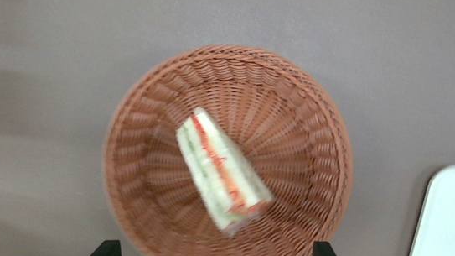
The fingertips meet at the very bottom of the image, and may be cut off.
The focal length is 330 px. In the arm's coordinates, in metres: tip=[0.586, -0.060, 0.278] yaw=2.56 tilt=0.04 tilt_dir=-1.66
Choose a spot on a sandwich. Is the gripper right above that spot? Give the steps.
Sandwich: pixel (220, 170)
Going straight down, the gripper lands at: (234, 173)
Error right in the picture ≈ -0.014 m
Error up in the picture ≈ 0.000 m
Picture right, in the arm's axes = (cos(yaw), sin(yaw)) = (cos(2.56), sin(2.56)) = (-0.836, 0.549)
Picture up, in the arm's axes = (-sin(yaw), cos(yaw)) = (-0.549, -0.836)
Move = error right × picture right + error up × picture up = -0.014 × (-0.836, 0.549) + 0.000 × (-0.549, -0.836) = (0.012, -0.008) m
Target = tip + move = (0.586, -0.060) + (0.012, -0.008) = (0.598, -0.068) m
Length of the move = √(0.012² + (-0.008)²) = 0.014 m
Lined up (within 0.02 m)? 0.014 < 0.02, so yes
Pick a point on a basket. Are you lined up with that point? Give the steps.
Basket: pixel (304, 116)
Going straight down, the gripper lands at: (234, 173)
Error right in the picture ≈ 0.084 m
Error up in the picture ≈ 0.052 m
Picture right, in the arm's axes = (cos(yaw), sin(yaw)) = (cos(2.56), sin(2.56)) = (-0.836, 0.549)
Picture up, in the arm's axes = (-sin(yaw), cos(yaw)) = (-0.549, -0.836)
Move = error right × picture right + error up × picture up = 0.084 × (-0.836, 0.549) + 0.052 × (-0.549, -0.836) = (-0.099, 0.003) m
Target = tip + move = (0.586, -0.060) + (-0.099, 0.003) = (0.487, -0.057) m
Length of the move = √((-0.099)² + 0.003²) = 0.099 m
Lined up (within 0.02 m)? 0.099 ≥ 0.02, so no
